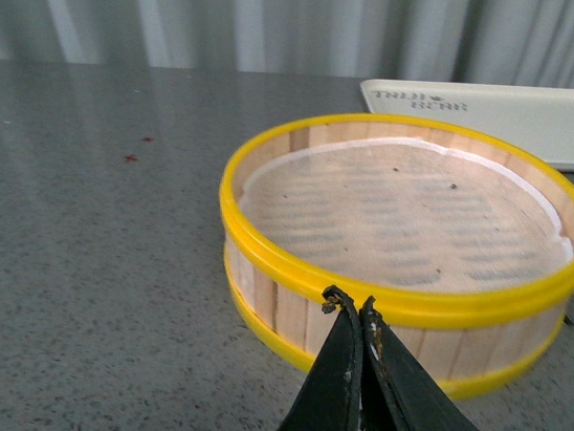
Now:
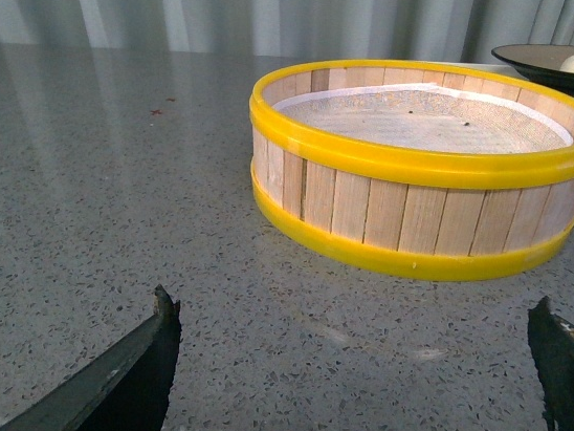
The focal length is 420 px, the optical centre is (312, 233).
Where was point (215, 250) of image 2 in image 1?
[184, 363]
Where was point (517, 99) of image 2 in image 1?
[506, 163]
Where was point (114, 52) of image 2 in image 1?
[89, 70]
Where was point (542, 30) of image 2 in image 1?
[534, 46]
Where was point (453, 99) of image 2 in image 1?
[439, 155]
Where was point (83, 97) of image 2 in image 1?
[54, 137]
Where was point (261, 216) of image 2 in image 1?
[234, 312]
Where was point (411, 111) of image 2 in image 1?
[395, 168]
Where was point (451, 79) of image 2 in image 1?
[438, 135]
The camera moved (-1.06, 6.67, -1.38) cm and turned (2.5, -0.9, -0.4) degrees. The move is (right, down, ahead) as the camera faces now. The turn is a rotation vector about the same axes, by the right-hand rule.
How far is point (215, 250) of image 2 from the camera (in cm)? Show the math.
In image 1: (184, 363)
Lens distortion: small
With the camera's turn undone = (184, 363) rotated by (-2.5, 0.9, 0.4) degrees = (188, 382)
Parallax in y = 382 - 250 = 132 px
Pixels from centre = 382 - 233 = 149 px
Depth = (focal length · move down - pixels from centre · move ahead) / parallax = (420 · 6.67 - 149 · (-1.38)) / 132 = (2801.4 - (-205.62)) / 132 = 3007.02 / 132 = 22.8 cm
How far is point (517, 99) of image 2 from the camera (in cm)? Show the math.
In image 1: (506, 163)
Lens distortion: small
With the camera's turn undone = (506, 163) rotated by (-2.5, 0.9, 0.4) degrees = (513, 183)
Parallax in y = 183 - 99 = 84 px
Pixels from centre = 183 - 233 = -50 px
Depth = (focal length · move down - pixels from centre · move ahead) / parallax = (420 · 6.67 - (-50) · (-1.38)) / 84 = (2801.4 - 69) / 84 = 2732.4 / 84 = 32.5 cm
